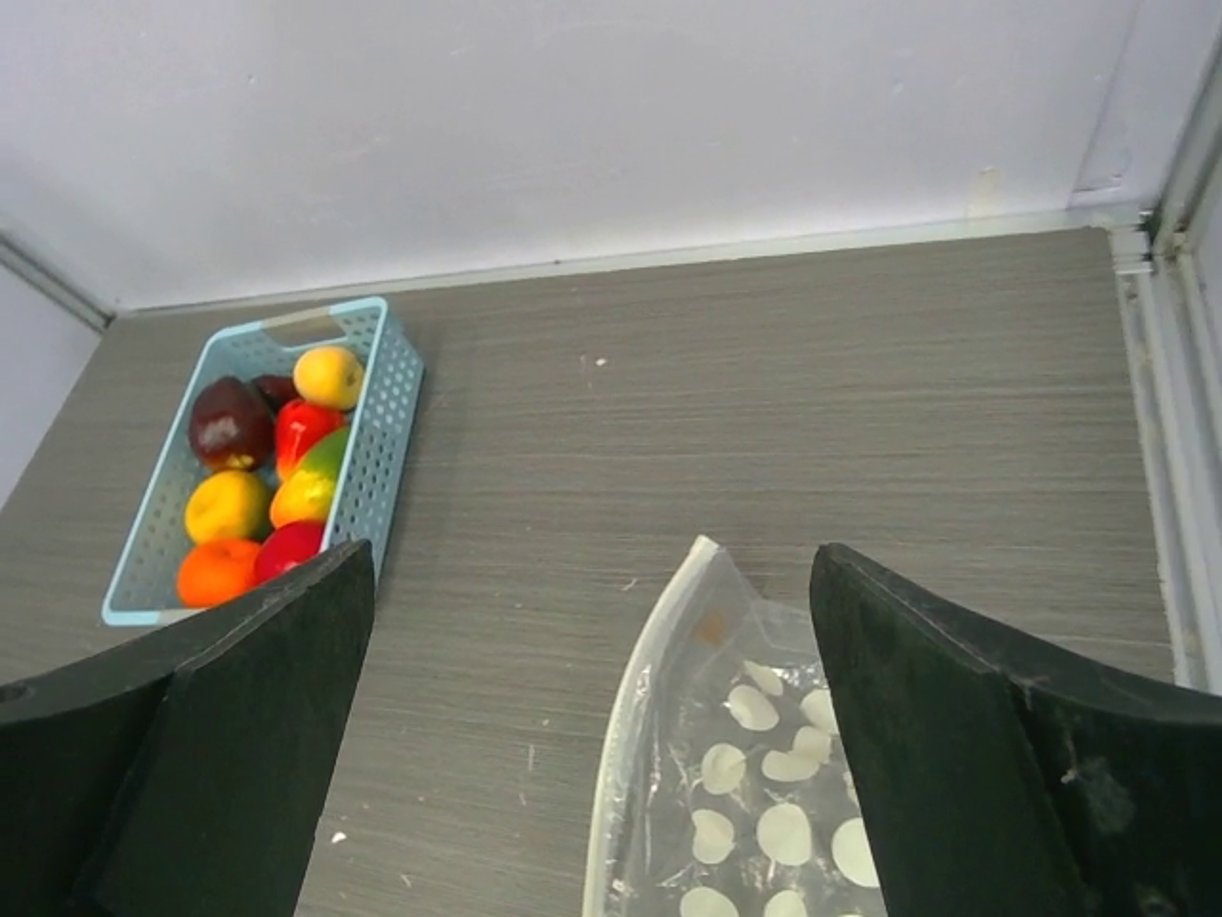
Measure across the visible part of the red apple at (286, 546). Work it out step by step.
True size ≈ 6.1 cm
Edge pixels: (254, 564), (323, 527)
Size in pixels = √((323 − 254)² + (564 − 527)²) = 78 px
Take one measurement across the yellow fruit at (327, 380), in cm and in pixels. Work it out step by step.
True size ≈ 5.7 cm
Edge pixels: (321, 405), (336, 346)
Size in pixels = √((336 − 321)² + (405 − 346)²) = 61 px
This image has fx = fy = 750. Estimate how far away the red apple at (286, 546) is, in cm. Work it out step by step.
Depth = focal length × true size ÷ size in pixels = 750 × 6.1 ÷ 78 = 58.7 cm
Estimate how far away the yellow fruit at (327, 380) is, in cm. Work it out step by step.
Depth = focal length × true size ÷ size in pixels = 750 × 5.7 ÷ 61 = 70.1 cm
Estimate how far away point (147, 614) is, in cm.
57.5
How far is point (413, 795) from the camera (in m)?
0.525
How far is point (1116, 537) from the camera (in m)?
0.458
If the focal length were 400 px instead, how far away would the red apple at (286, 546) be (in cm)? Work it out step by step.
Depth = focal length × true size ÷ size in pixels = 400 × 6.1 ÷ 78 = 31.3 cm
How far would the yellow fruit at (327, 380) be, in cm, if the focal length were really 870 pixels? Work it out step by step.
Depth = focal length × true size ÷ size in pixels = 870 × 5.7 ÷ 61 = 81.3 cm
